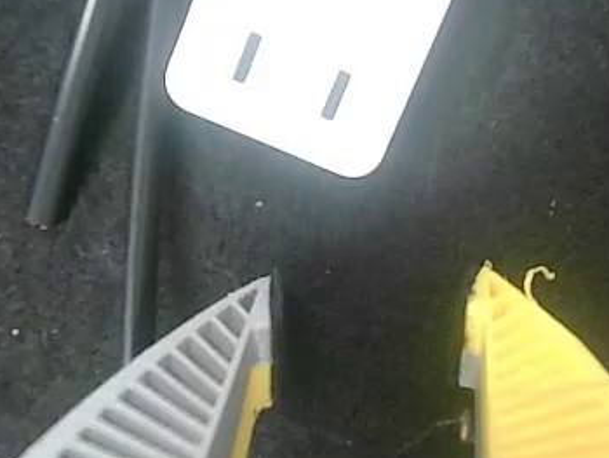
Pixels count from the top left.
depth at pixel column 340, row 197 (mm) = 125
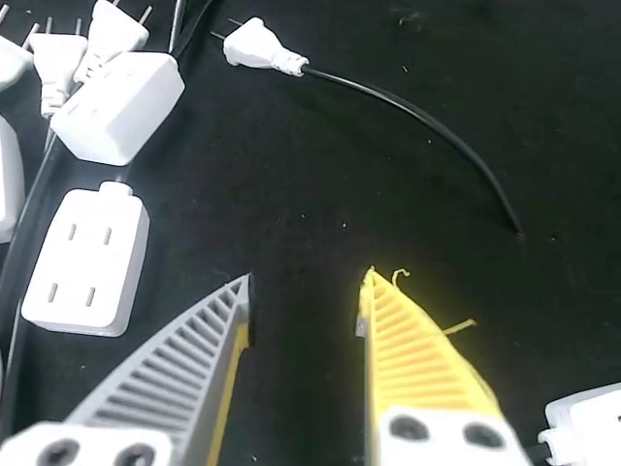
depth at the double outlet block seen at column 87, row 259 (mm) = 149
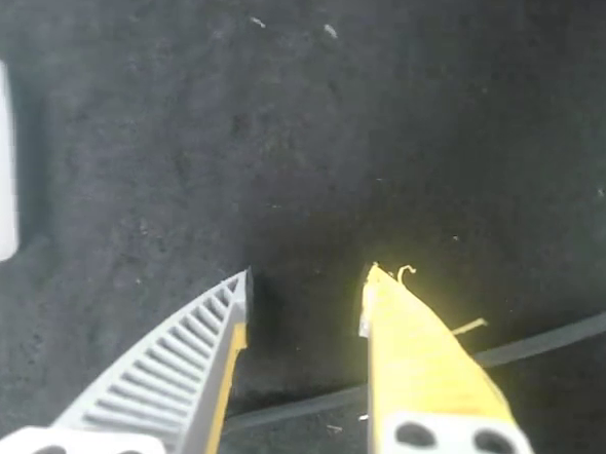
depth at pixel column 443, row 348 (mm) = 93
